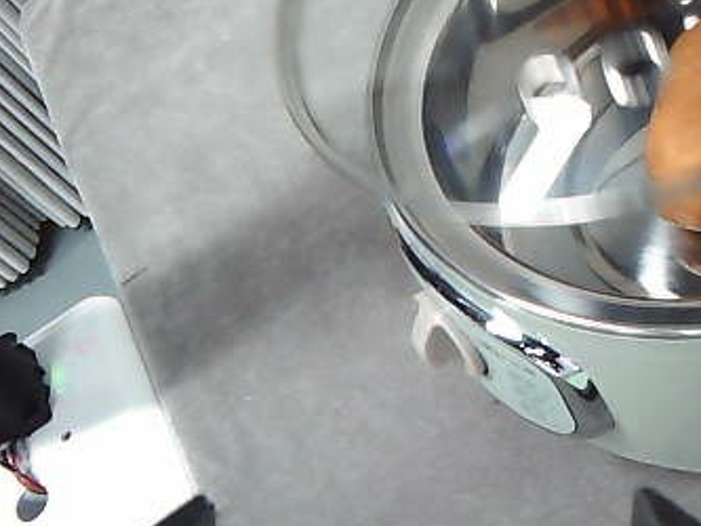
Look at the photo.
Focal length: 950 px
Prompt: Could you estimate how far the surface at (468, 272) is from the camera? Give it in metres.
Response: 0.306

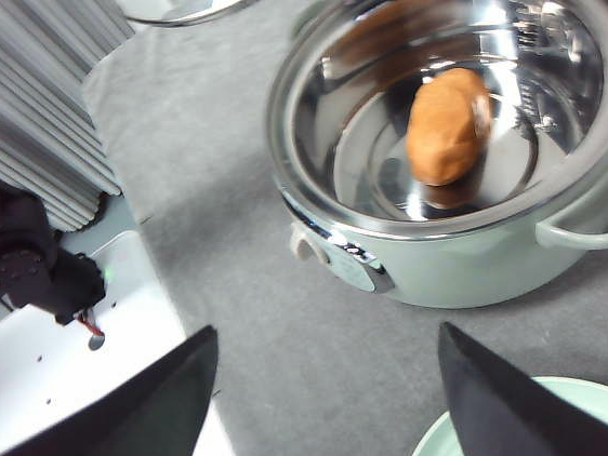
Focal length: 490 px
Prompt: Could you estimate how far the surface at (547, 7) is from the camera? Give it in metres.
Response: 0.322

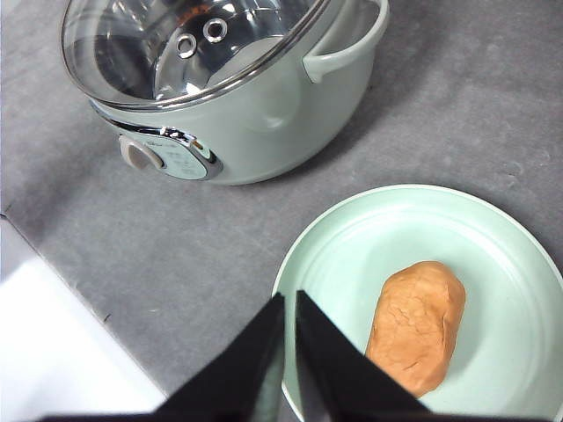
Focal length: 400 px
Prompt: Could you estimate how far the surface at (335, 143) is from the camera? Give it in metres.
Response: 0.372

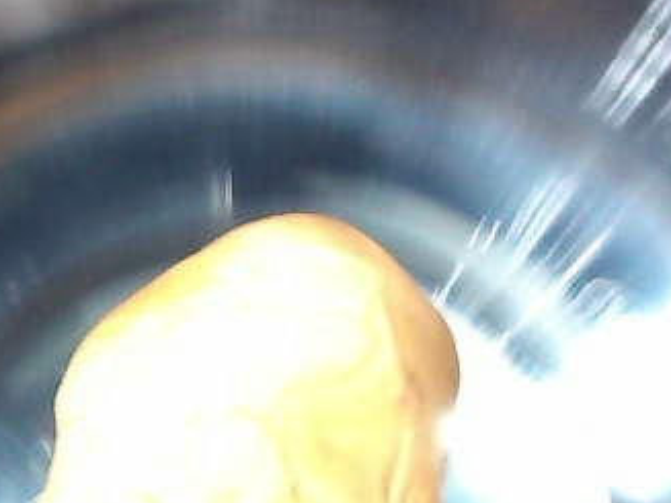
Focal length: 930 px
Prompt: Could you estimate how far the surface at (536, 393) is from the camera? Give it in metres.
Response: 0.168

